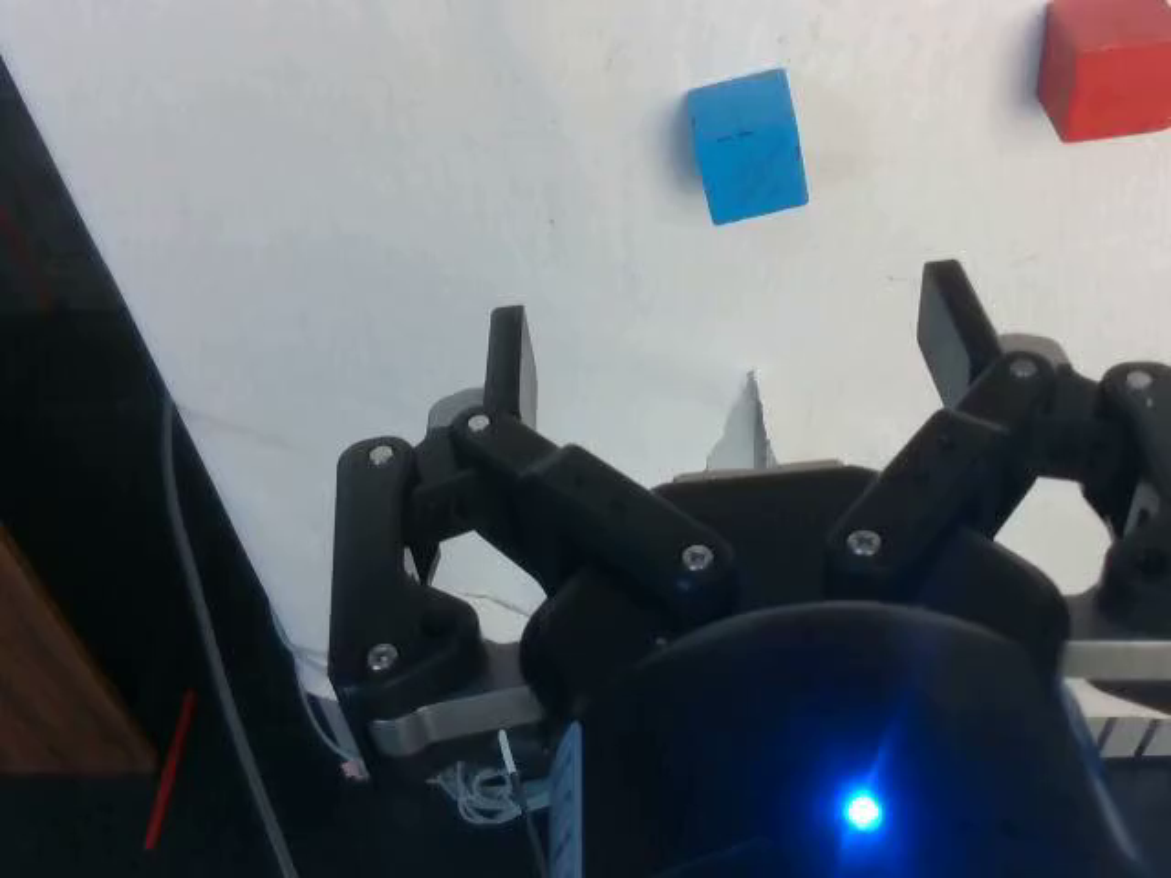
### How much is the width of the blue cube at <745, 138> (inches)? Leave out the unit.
1.9

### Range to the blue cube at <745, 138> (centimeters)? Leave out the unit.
52.6

